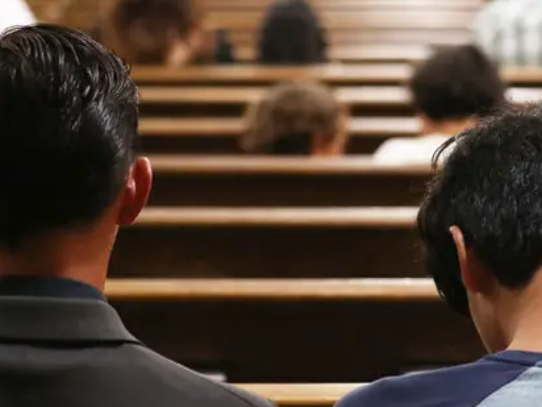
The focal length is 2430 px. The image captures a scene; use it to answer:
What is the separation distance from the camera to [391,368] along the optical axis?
12.8ft

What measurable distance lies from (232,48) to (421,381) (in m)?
6.93

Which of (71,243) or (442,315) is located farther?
(442,315)

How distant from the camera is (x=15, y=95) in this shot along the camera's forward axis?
2165 millimetres

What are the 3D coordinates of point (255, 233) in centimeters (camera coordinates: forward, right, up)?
(467, -3, -6)

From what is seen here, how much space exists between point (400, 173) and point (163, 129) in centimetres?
131

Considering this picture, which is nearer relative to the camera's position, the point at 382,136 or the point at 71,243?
the point at 71,243

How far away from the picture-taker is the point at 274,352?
12.7 feet

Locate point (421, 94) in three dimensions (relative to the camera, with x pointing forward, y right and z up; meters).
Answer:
(5.81, 0.36, 0.26)

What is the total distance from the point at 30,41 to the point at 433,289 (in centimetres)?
162

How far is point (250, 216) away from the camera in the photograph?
4.61 metres

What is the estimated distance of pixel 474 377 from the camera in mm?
2214

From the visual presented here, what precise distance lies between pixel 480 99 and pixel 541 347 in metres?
3.65

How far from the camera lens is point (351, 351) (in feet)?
12.6

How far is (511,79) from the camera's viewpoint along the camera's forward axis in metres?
7.22

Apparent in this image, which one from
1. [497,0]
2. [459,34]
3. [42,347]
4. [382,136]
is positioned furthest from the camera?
[459,34]

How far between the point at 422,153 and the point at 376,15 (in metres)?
4.69

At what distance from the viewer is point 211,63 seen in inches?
348

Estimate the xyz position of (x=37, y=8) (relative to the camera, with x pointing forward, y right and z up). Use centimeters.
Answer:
(1143, -110, 92)

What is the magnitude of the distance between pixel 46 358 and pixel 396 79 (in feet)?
18.7

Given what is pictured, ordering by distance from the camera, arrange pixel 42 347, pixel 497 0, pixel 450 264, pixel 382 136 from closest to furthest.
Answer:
pixel 42 347 → pixel 450 264 → pixel 382 136 → pixel 497 0

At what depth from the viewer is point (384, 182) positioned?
18.0 ft

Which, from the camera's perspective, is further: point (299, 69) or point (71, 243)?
point (299, 69)
